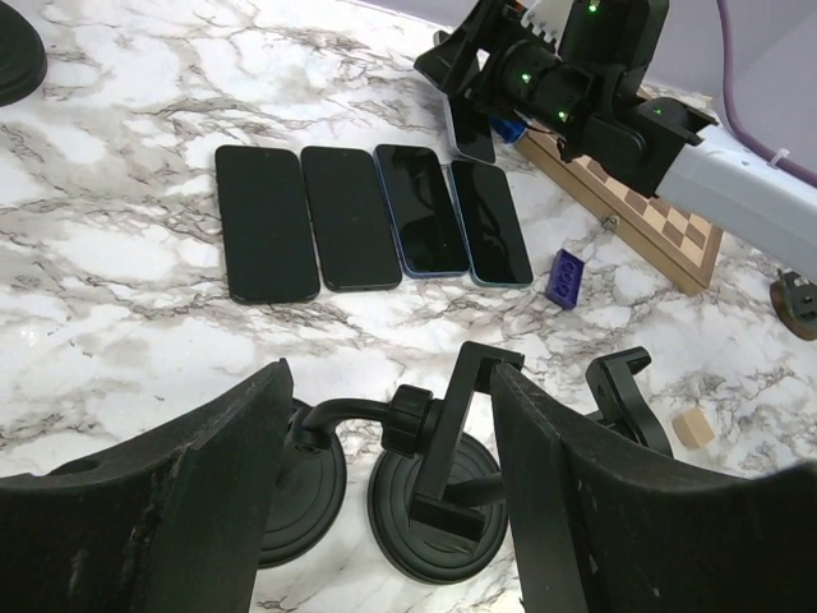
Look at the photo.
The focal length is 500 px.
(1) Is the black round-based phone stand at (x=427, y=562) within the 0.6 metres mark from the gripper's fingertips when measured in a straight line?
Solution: yep
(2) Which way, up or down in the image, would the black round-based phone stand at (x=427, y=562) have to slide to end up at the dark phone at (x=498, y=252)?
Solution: up
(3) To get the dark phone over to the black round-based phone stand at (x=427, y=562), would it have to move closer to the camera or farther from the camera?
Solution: closer
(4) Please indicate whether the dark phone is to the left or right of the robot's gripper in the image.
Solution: right
